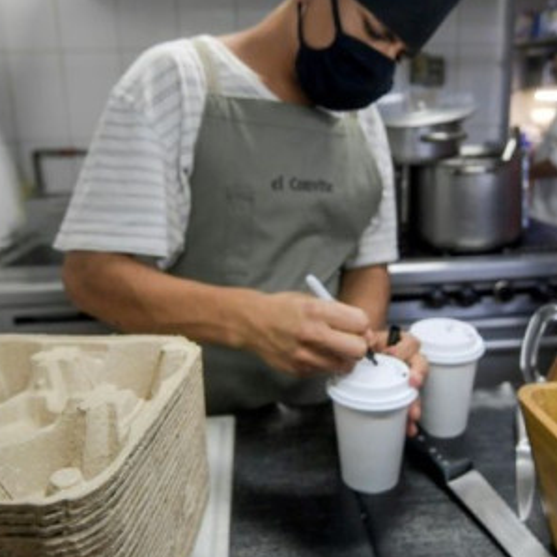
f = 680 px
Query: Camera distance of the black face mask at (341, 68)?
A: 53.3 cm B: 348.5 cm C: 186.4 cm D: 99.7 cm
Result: D: 99.7 cm
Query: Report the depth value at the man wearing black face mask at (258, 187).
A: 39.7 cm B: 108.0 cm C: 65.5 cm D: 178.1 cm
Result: B: 108.0 cm
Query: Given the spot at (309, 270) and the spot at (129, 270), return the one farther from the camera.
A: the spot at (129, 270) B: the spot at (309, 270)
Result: B: the spot at (309, 270)
